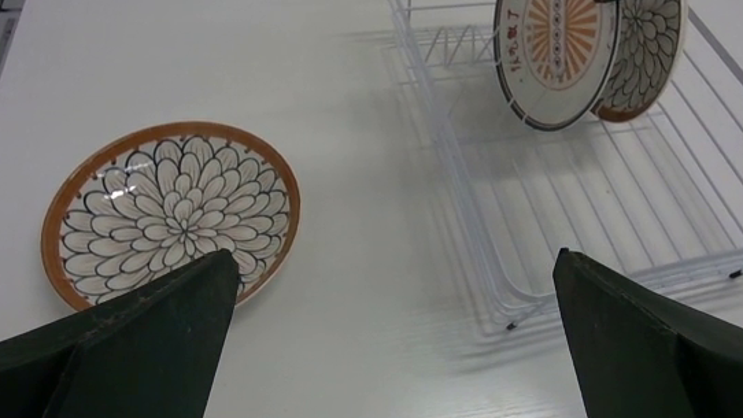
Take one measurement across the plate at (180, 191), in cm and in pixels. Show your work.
Real size ≈ 20.2 cm
Opposite edges: (45, 218), (299, 209)
Size in the image = √((299 - 45)² + (218 - 209)²) = 254 px
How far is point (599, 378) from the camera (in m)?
0.117
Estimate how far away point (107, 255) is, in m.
0.444
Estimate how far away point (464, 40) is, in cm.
66.8
